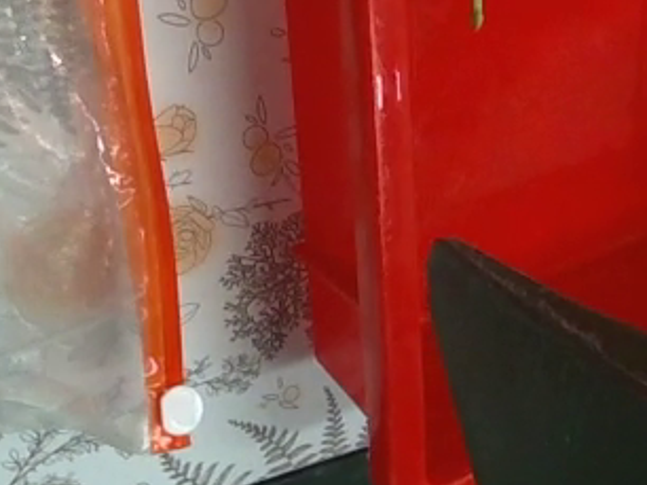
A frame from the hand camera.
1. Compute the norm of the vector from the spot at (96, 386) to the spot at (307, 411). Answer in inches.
It's about 4 in.
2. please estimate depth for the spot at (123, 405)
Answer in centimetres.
30 cm from the camera.
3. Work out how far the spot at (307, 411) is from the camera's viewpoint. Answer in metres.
It's about 0.35 m away.
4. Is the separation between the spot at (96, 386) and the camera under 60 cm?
Yes
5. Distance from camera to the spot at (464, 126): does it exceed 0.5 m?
No
